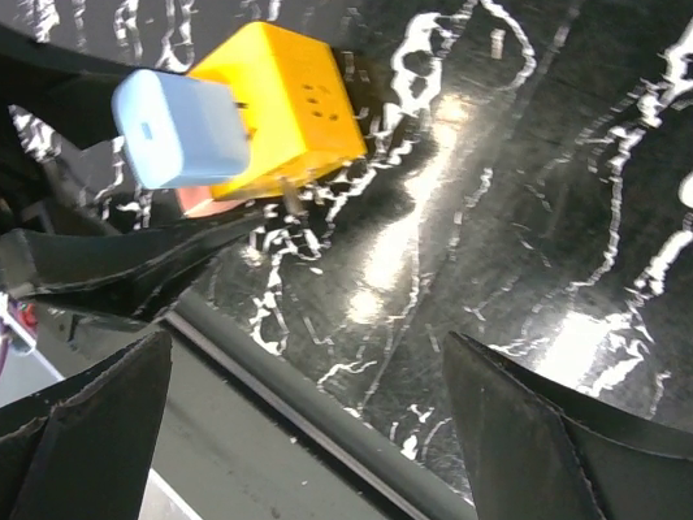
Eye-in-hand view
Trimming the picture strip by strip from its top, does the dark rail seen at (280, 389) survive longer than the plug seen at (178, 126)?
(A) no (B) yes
B
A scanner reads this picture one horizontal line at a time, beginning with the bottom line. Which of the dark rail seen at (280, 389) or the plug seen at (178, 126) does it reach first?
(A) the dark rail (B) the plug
A
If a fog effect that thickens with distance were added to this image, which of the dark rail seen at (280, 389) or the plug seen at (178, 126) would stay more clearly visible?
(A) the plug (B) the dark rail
A
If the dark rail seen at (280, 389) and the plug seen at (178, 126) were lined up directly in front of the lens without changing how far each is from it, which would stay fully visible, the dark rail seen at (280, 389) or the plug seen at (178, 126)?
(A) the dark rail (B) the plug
B
